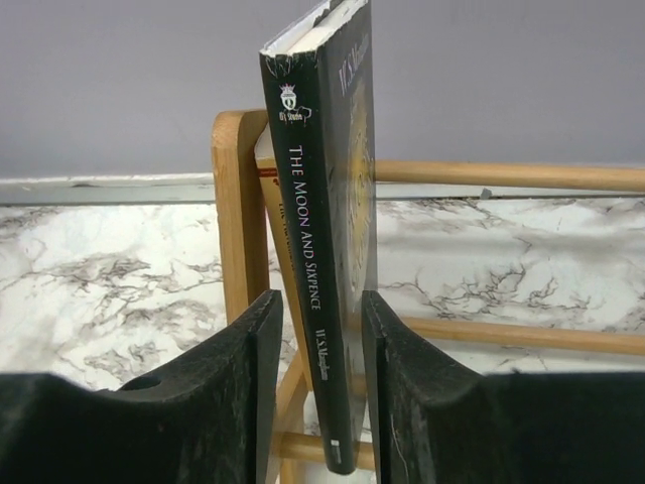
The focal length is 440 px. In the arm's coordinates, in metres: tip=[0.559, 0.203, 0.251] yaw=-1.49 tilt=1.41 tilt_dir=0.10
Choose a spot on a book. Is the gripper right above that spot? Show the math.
Book: pixel (316, 55)
Going straight down, the gripper lands at: (322, 307)
Error right in the image ≈ 0.009 m
Error up in the image ≈ 0.037 m
Image right, in the arm's axes = (cos(yaw), sin(yaw)) = (cos(-1.49), sin(-1.49)) = (0.081, -0.997)
Image up, in the arm's axes = (-sin(yaw), cos(yaw)) = (0.997, 0.081)
Move = error right · image right + error up · image up = 0.009 · (0.081, -0.997) + 0.037 · (0.997, 0.081) = (0.038, -0.006) m
New position = tip + move = (0.559, 0.203) + (0.038, -0.006) = (0.597, 0.197) m
Length of the move = √(0.038² + (-0.006)²) = 0.038 m
Lined up (within 0.02 m)? 0.038 ≥ 0.02, so no
